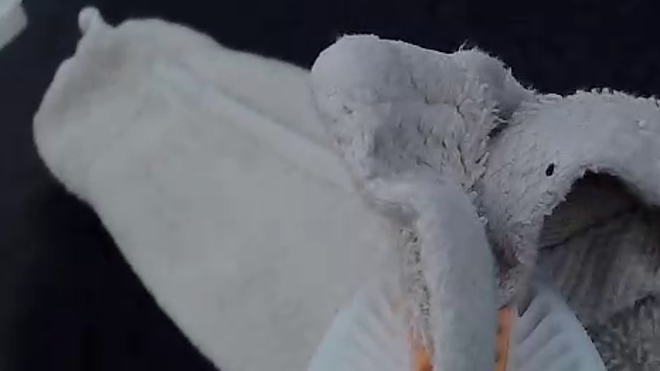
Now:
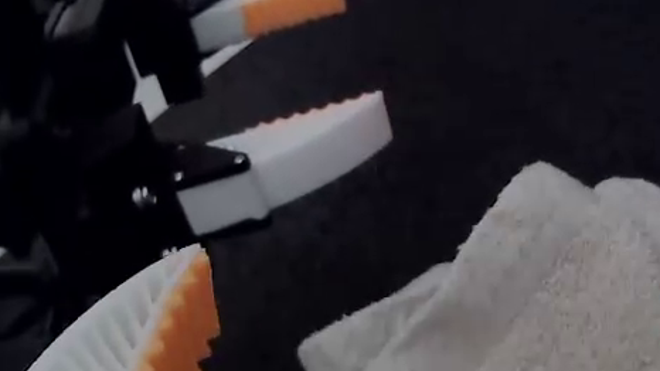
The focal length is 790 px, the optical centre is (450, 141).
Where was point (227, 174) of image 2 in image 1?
out of view
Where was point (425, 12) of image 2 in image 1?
out of view
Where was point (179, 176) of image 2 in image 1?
out of view
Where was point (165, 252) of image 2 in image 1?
out of view
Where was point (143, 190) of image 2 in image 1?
out of view
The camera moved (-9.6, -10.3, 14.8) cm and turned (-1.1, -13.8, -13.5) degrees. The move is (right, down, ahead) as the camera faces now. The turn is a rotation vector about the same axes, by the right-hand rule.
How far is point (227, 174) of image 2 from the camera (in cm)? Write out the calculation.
Match in image 1: out of view, so can't triangulate
Estimated depth ≈ 19.0 cm
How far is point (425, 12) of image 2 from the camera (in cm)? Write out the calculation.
Match in image 1: out of view, so can't triangulate
Estimated depth ≈ 38.6 cm
